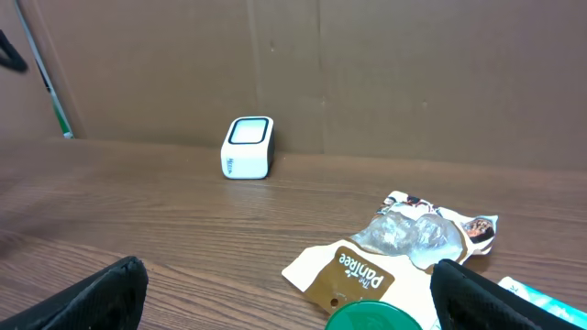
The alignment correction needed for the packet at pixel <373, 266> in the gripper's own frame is 81 millimetres to the right and 143 millimetres down.
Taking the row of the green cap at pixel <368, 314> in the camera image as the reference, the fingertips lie above it.
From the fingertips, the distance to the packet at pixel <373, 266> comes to 226 millimetres.
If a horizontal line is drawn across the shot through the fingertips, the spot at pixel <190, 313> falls below it.
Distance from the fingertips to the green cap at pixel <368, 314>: 126 millimetres.
